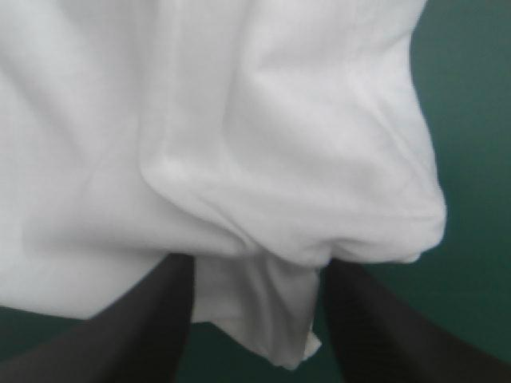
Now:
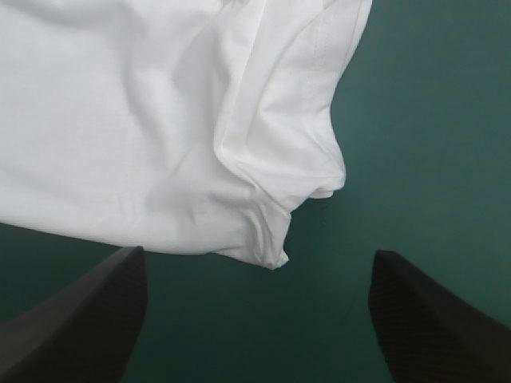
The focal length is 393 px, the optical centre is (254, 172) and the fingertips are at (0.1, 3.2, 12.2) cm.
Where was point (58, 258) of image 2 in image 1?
out of view
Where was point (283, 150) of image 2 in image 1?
[305, 157]
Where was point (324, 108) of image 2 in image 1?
[398, 42]
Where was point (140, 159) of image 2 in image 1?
[23, 164]
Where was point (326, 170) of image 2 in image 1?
[408, 203]
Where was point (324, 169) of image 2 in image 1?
[403, 201]
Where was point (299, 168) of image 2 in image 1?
[345, 196]
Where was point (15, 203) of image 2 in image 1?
out of view
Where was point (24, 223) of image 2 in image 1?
out of view
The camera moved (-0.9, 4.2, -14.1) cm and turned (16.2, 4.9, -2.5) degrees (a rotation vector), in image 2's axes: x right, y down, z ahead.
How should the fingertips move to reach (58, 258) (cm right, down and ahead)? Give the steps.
In image 1: out of view, so can't triangulate
Depth: about 28.5 cm
Right of the camera: about -14.0 cm
Down from the camera: about 6.2 cm
From the fingertips = (right, down, depth) - fingertips = (-14.0, 6.2, 28.5) - (0.1, 3.2, 12.2) = (-14.1, 3.0, 16.3) cm
Between the fingers? no
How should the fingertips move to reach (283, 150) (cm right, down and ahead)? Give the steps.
In image 1: (305, 157)
Lens distortion: small
With the camera's turn undone = (305, 157) rotated by (-16.2, -4.9, 2.5) degrees = (270, 271)
Parallax in y = 271 - 150 = 121 px
Pixels from centre = 271 - 172 = 99 px
Depth = (focal length * move down - pixels from centre * move ahead) / parallax = (393 * 4.2 - 99 * (-14.1)) / 121 = (1650.6 - (-1395.9)) / 121 = 3046.5 / 121 = 25.2 cm
Right of the camera = (x - centre x) * depth / focal length = (283 - 254) * 25.2 / 393 = 1.9 cm
Down from the camera = (y - centre y) * depth / focal length = (150 - 172) * 25.2 / 393 = -1.4 cm
From the fingertips = (right, down, depth) - fingertips = (1.9, -1.4, 25.2) - (0.1, 3.2, 12.2) = (1.8, -4.6, 13.0) cm
Between the fingers? no
